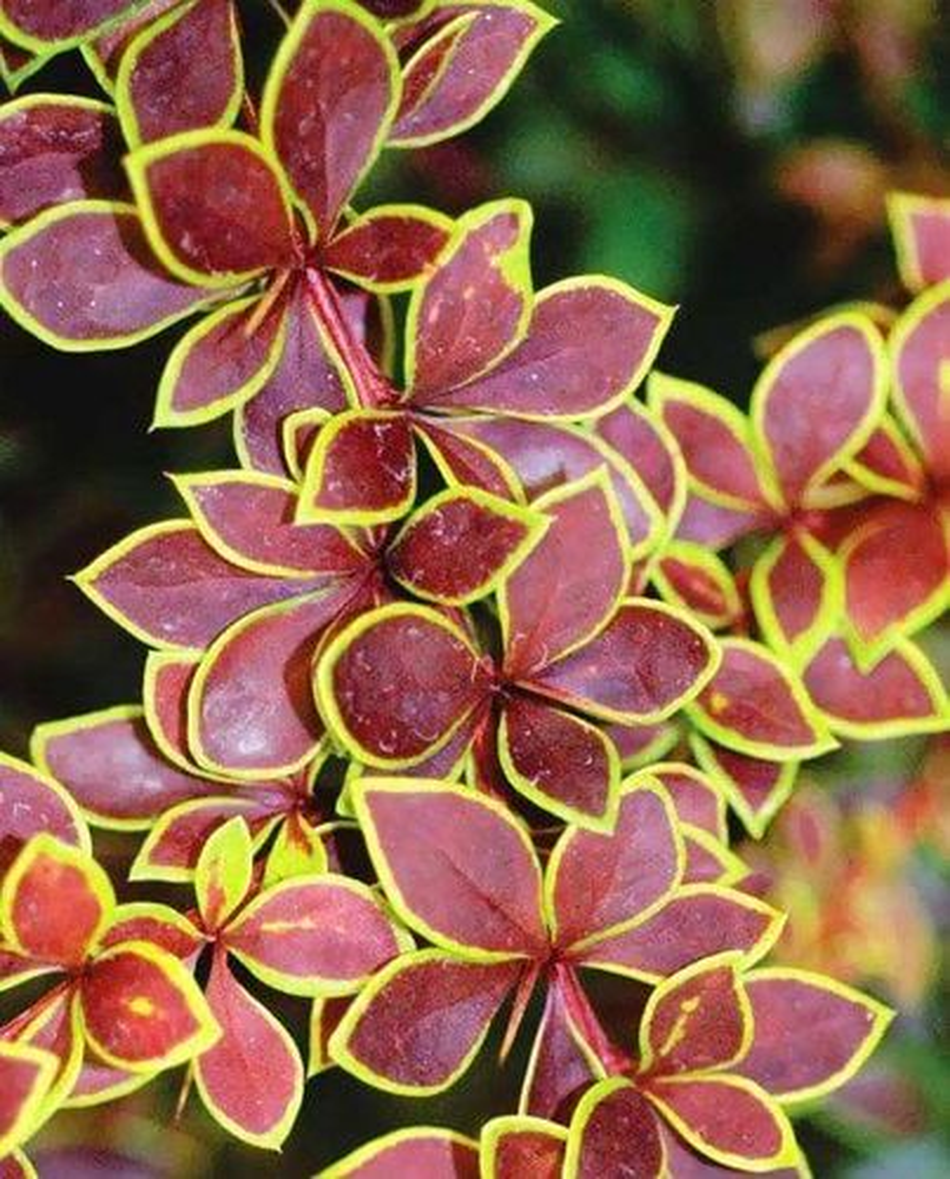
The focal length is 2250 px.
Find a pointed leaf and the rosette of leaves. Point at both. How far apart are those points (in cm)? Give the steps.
Pointed leaf: pixel (571, 354), depth ≈ 21.4 cm
Rosette of leaves: pixel (522, 930), depth ≈ 20.4 cm
Offset in the image plane ≈ 5.4 cm
Depth offset = 21.4 − 20.4 = 1.0 cm
Straight-line distance = √(offset in the image plane² + depth offset²) = √(5.4² + 1.0²) = 5.5 cm
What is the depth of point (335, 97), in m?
0.196
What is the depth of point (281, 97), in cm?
19.5
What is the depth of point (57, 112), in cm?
21.0
